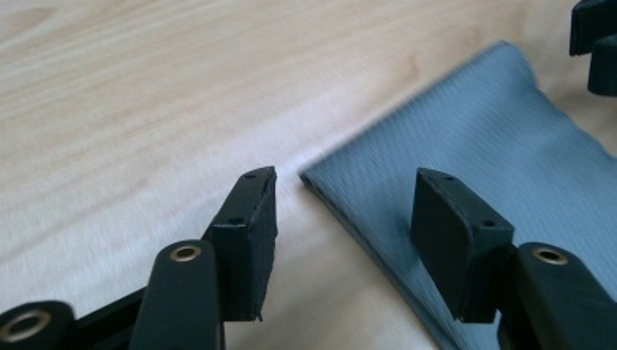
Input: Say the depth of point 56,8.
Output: 0.148 m
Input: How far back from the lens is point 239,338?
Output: 0.100 m
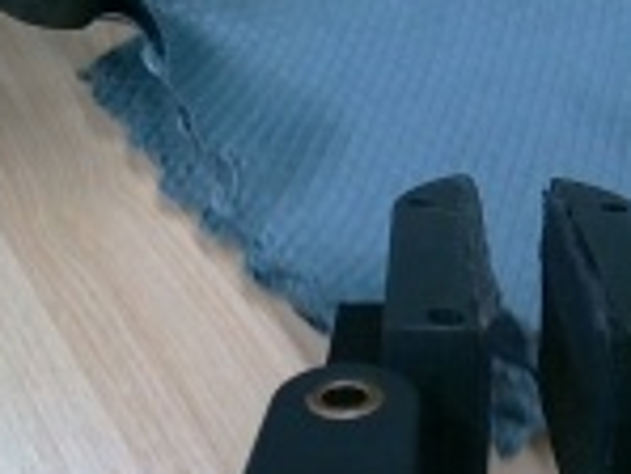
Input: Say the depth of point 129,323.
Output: 0.162 m
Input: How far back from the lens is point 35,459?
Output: 0.151 m
